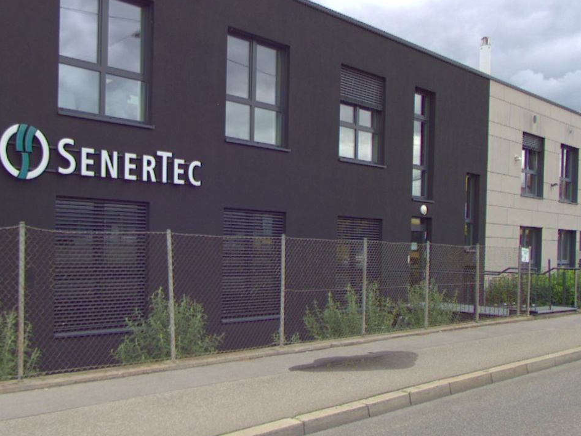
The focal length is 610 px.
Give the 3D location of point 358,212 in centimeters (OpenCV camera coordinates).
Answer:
(174, -14, 1684)

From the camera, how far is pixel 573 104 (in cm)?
2755

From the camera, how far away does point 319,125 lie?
15.6 metres

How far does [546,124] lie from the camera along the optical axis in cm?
2583

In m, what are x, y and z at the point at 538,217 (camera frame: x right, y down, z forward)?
(9.29, 0.02, 25.29)

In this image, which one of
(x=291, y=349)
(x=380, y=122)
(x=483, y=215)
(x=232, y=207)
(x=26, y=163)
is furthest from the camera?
(x=483, y=215)

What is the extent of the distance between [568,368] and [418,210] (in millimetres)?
10165

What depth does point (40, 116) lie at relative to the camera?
10.1 metres

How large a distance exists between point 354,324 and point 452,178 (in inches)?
402

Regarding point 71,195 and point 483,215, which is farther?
point 483,215

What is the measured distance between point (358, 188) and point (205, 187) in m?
5.30

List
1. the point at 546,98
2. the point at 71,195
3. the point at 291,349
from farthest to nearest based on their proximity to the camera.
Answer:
the point at 546,98, the point at 71,195, the point at 291,349

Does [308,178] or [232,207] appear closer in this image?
[232,207]

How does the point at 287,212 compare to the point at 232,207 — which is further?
the point at 287,212

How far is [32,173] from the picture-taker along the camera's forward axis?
9868mm

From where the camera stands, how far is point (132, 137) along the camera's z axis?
11.5 metres

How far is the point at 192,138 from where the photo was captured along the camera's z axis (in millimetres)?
12651

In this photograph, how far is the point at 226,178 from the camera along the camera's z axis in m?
13.3

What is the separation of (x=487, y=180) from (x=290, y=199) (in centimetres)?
984

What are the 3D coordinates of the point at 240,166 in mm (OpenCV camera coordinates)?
(-1133, -1098, 13619)

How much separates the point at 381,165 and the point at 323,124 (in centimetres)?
260

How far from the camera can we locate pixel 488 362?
8.67 m

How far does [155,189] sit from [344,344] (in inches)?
191
